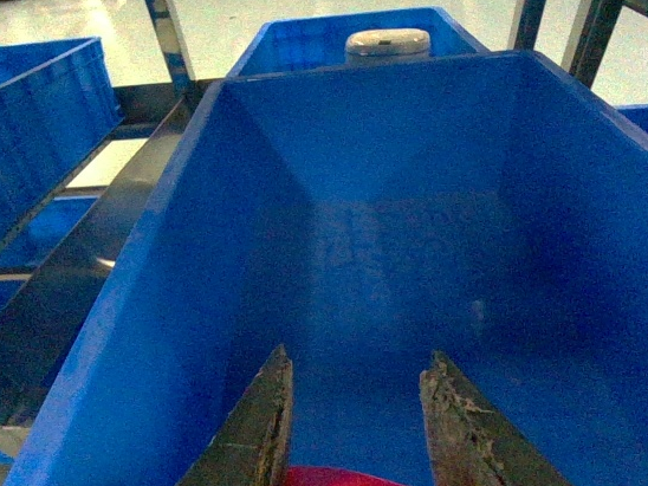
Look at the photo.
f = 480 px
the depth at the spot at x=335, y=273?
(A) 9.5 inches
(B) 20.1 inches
B
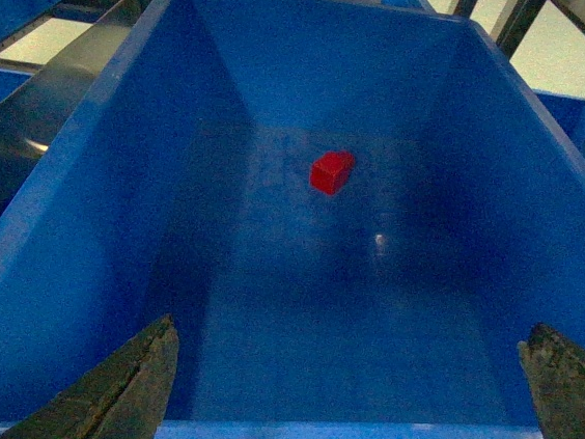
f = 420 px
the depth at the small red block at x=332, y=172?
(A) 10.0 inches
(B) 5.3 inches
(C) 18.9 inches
C
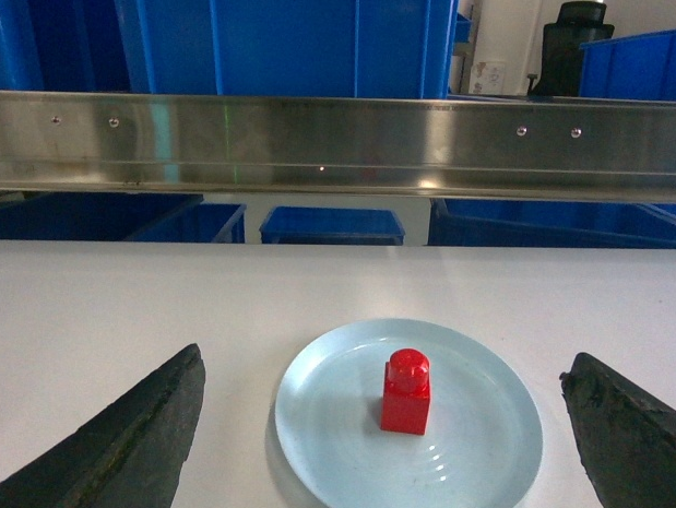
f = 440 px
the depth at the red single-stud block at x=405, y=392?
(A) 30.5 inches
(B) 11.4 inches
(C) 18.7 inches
B
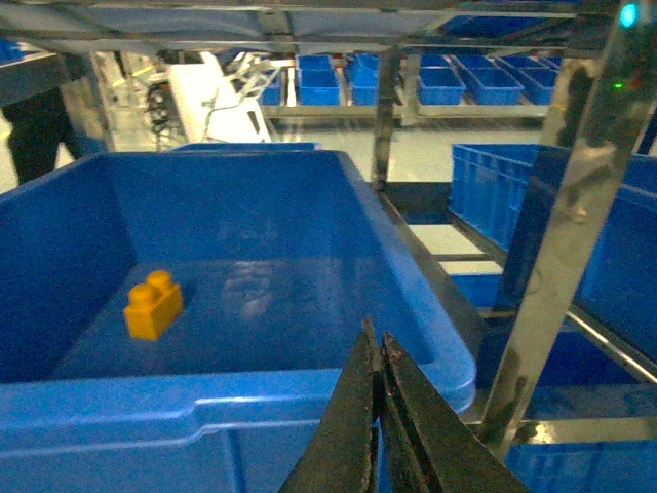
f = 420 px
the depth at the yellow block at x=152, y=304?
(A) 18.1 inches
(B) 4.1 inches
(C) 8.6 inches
A
